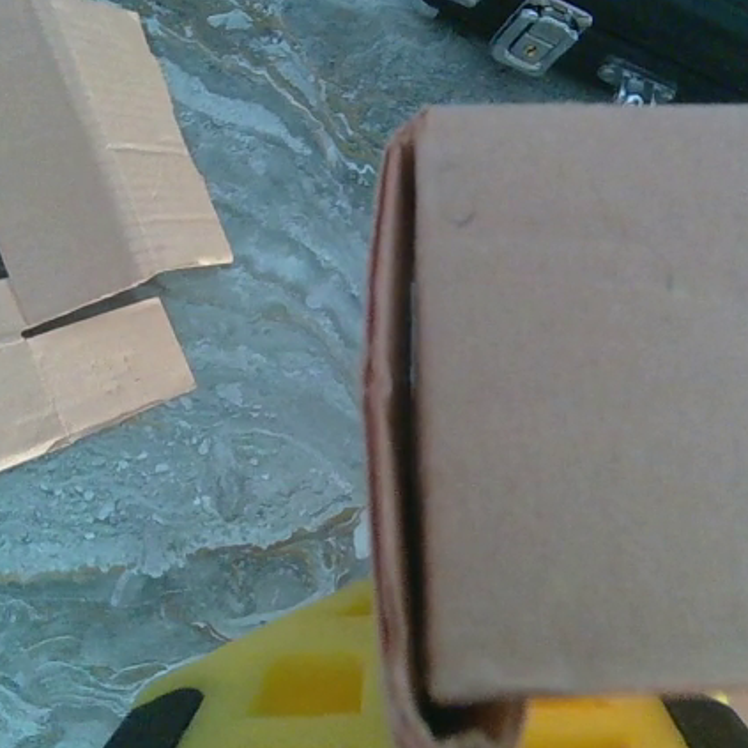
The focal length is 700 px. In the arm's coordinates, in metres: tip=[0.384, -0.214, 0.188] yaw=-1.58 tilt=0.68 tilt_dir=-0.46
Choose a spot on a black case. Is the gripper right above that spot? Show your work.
Black case: pixel (678, 15)
Going straight down, the gripper lands at: (271, 519)
Gap right in the image ≈ 0.135 m
Gap up in the image ≈ 0.185 m
Image right, in the arm's axes = (cos(yaw), sin(yaw)) = (cos(-1.58), sin(-1.58)) = (-0.009, -1.000)
Image up, in the arm's axes = (-sin(yaw), cos(yaw)) = (1.000, -0.009)
Move = gap right × image right + gap up × image up = 0.135 × (-0.009, -1.000) + 0.185 × (1.000, -0.009) = (0.184, -0.137) m
Target = tip + move = (0.384, -0.214) + (0.184, -0.137) = (0.568, -0.351) m
Length of the move = √(0.184² + (-0.137)²) = 0.229 m
Lined up (within 0.02 m)? 0.229 ≥ 0.02, so no
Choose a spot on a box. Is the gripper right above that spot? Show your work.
Box: pixel (669, 365)
Going straight down, the gripper lands at: (271, 519)
Gap right in the image ≈ 0.002 m
Gap up in the image ≈ 0.027 m
Image right, in the arm's axes = (cos(yaw), sin(yaw)) = (cos(-1.58), sin(-1.58)) = (-0.009, -1.000)
Image up, in the arm's axes = (-sin(yaw), cos(yaw)) = (1.000, -0.009)
Move = gap right × image right + gap up × image up = 0.002 × (-0.009, -1.000) + 0.027 × (1.000, -0.009) = (0.027, -0.002) m
Target = tip + move = (0.384, -0.214) + (0.027, -0.002) = (0.411, -0.216) m
Length of the move = √(0.027² + (-0.002)²) = 0.027 m
Lined up (within 0.02 m)? 0.027 ≥ 0.02, so no
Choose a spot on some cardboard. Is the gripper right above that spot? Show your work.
Cardboard: pixel (57, 161)
Going straight down, the gripper lands at: (271, 519)
Gap right in the image ≈ -0.074 m
Gap up in the image ≈ 0.112 m
Image right, in the arm's axes = (cos(yaw), sin(yaw)) = (cos(-1.58), sin(-1.58)) = (-0.009, -1.000)
Image up, in the arm's axes = (-sin(yaw), cos(yaw)) = (1.000, -0.009)
Move = gap right × image right + gap up × image up = -0.074 × (-0.009, -1.000) + 0.112 × (1.000, -0.009) = (0.113, 0.073) m
Target = tip + move = (0.384, -0.214) + (0.113, 0.073) = (0.497, -0.141) m
Length of the move = √(0.113² + 0.073²) = 0.135 m
Lined up (within 0.02 m)? 0.135 ≥ 0.02, so no
